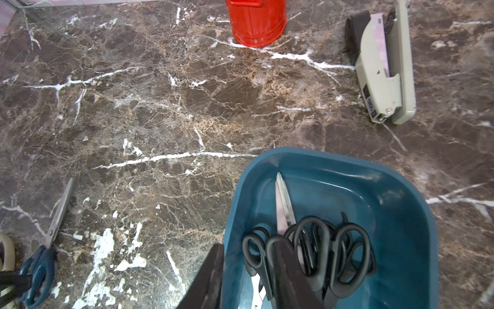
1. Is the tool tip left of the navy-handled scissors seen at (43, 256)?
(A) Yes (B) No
(B) No
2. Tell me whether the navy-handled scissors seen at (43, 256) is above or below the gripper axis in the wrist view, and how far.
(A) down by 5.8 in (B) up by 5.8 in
(A) down by 5.8 in
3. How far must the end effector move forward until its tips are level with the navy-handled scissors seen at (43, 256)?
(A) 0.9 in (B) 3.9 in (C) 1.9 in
(B) 3.9 in
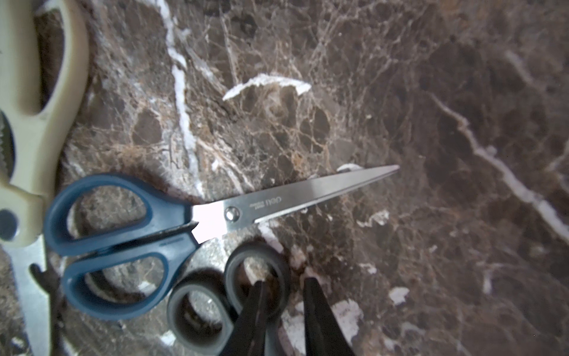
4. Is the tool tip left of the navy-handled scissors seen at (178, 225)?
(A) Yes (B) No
(B) No
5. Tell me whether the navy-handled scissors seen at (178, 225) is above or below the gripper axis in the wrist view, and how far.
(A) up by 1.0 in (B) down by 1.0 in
(A) up by 1.0 in
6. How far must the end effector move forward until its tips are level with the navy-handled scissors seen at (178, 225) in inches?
0.6 in.
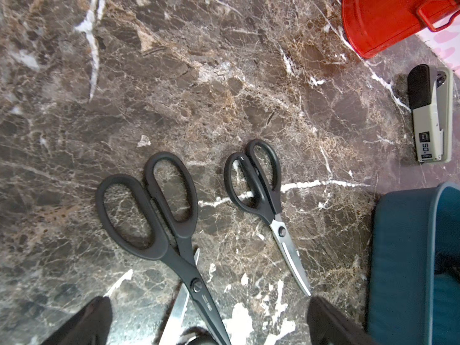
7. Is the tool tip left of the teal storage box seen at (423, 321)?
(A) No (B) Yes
(B) Yes
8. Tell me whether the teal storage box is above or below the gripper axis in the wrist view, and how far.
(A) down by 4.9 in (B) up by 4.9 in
(A) down by 4.9 in
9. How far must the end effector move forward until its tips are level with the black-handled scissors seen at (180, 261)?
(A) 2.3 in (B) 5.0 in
(A) 2.3 in
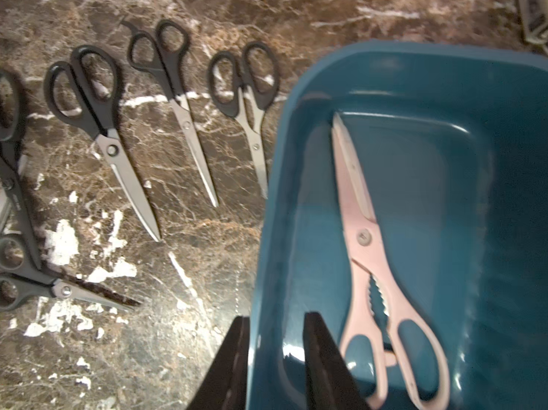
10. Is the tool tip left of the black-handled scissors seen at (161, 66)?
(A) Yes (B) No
(B) No
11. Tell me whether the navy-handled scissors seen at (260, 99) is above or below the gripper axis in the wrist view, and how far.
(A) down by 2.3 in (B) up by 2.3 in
(B) up by 2.3 in
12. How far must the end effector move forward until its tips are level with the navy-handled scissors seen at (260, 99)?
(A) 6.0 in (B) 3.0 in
(A) 6.0 in
